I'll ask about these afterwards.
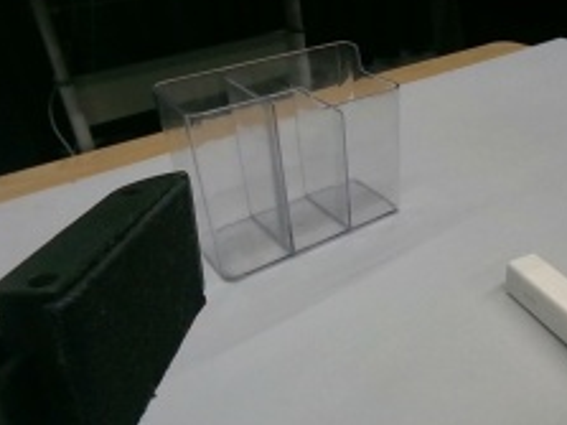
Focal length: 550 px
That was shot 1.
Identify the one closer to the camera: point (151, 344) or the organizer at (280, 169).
Point (151, 344)
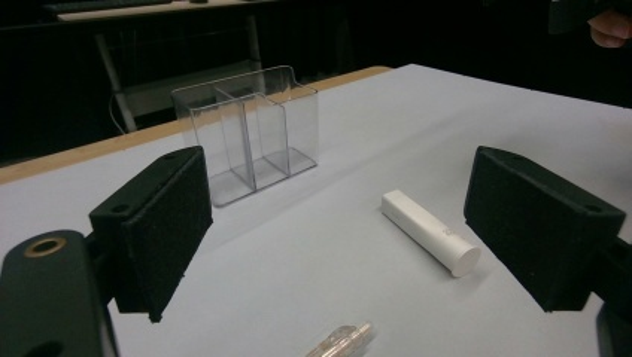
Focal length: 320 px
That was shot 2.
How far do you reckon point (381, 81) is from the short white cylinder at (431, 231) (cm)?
Roughly 45.8 cm
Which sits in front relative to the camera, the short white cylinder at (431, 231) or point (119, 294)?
Point (119, 294)
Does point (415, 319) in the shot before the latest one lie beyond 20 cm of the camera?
Yes
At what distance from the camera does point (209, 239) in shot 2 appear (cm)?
Roughly 28.0 cm
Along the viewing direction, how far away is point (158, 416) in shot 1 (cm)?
Roughly 25.2 cm
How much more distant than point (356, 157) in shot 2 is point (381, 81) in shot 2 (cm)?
Roughly 24.8 cm
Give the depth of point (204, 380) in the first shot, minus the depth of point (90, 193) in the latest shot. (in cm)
-7.7 cm
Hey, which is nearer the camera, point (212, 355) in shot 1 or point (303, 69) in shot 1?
Point (212, 355) in shot 1
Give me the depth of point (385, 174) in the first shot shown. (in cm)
Roughly 35.1 cm
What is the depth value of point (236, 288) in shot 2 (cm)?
Roughly 23.6 cm
